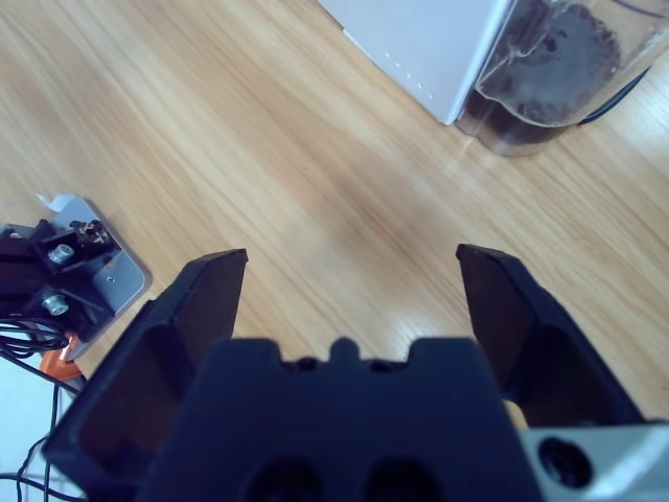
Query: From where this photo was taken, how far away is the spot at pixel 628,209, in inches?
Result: 9.2in
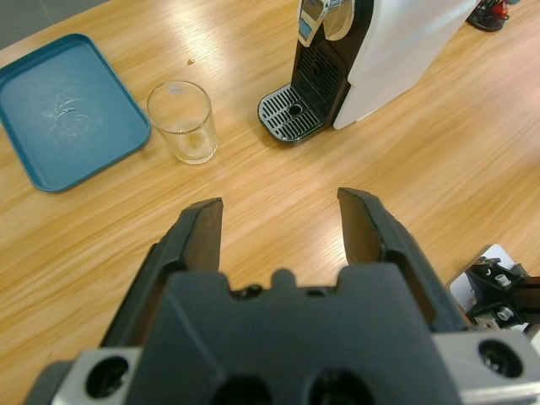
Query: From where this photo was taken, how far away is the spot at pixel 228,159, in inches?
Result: 14.3in
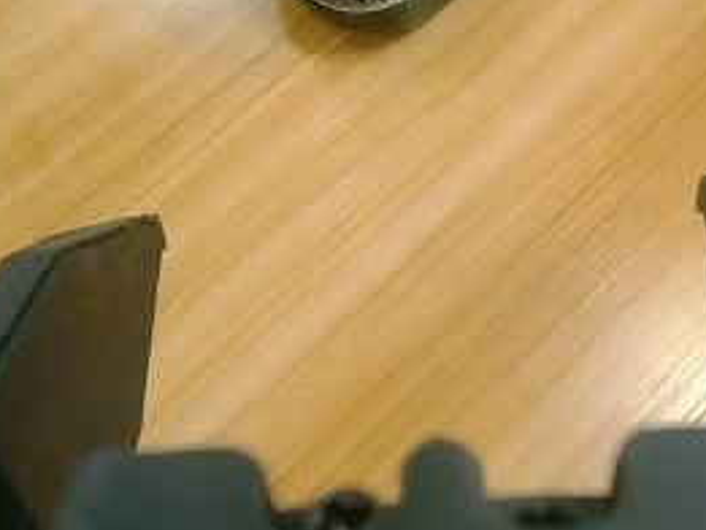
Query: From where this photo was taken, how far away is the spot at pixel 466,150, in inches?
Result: 12.6in
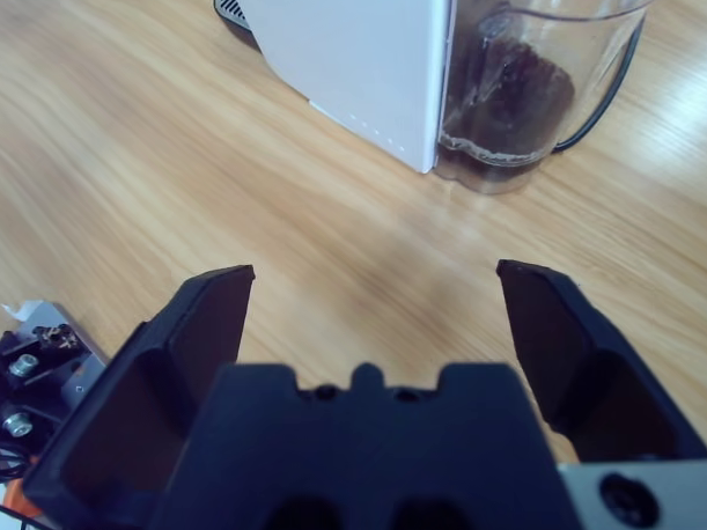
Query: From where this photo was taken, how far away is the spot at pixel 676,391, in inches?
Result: 8.1in
